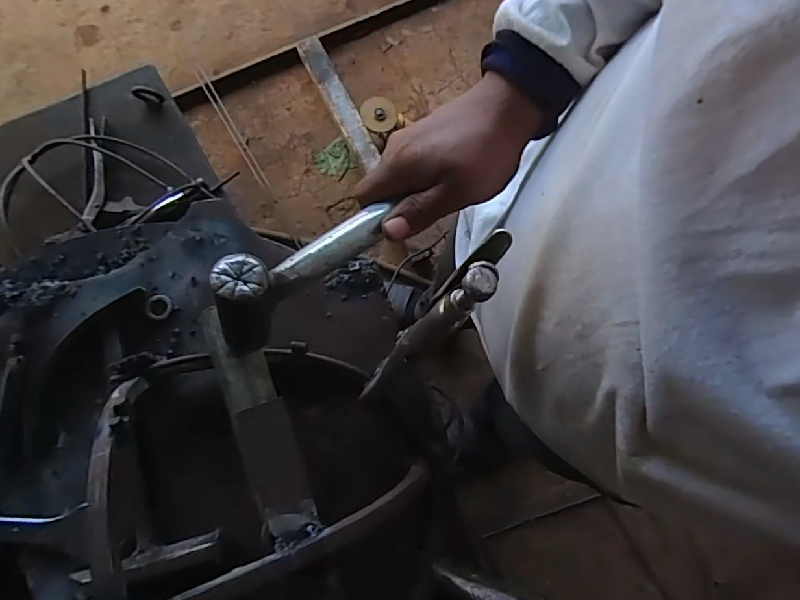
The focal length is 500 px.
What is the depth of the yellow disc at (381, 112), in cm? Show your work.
Opposite edges: (360, 114), (398, 114)
Actual span ≈ 9.3 cm
Apparent span = 398 − 360 = 38 px
Distance = focal length × actual span / apparent span = 500 × 9.3 / 38 = 122.4 cm
